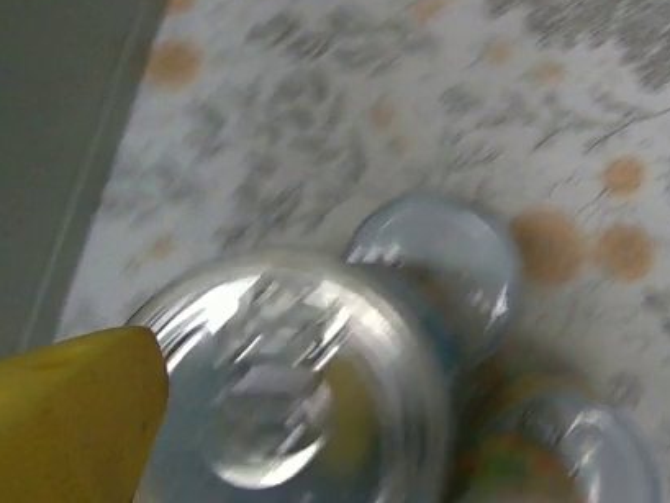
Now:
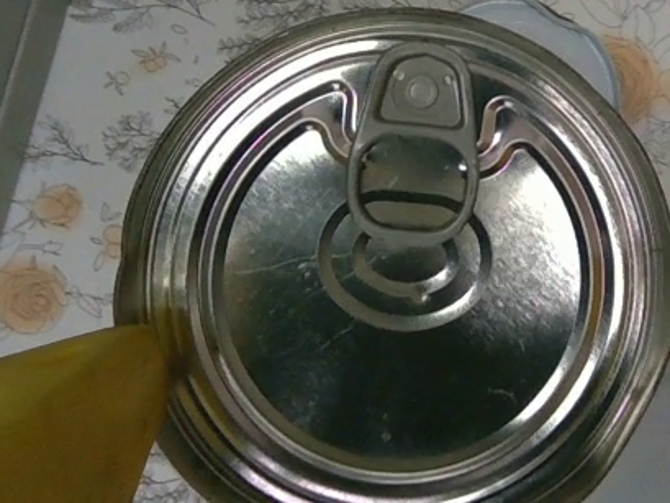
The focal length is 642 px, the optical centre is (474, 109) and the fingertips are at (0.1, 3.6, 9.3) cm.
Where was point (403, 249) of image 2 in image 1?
[257, 425]
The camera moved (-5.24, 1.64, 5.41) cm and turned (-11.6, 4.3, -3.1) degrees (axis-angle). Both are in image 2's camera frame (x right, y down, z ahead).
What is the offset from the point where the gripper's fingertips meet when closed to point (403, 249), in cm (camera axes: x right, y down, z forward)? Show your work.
Match in image 1: (257, 425)
Lens distortion: small
Without the rotation = (257, 425) rotated by (11.6, -4.3, 3.1) degrees = (207, 270)
Parallax in x = 207 - 403 = -196 px
Pixels from centre = 207 - 474 = -267 px
Depth = (focal length * move right - pixels from centre * move ahead) / parallax = (642 * (-5.24) - (-267) * 5.41) / (-196) = (-3364.08 - (-1444.47)) / (-196) = -1919.61 / (-196) = 9.8 cm
Right of the camera = (x - centre x) * depth / focal length = (403 - 474) * 9.8 / 642 = -1.1 cm
Down from the camera = (y - centre y) * depth / focal length = (249 - 109) * 9.8 / 642 = 2.1 cm
From the fingertips = (right, down, depth) - fingertips = (-1.1, 2.1, 9.8) - (0.1, 3.6, 9.3) = (-1.2, -1.5, 0.5) cm
Between the fingers? maybe
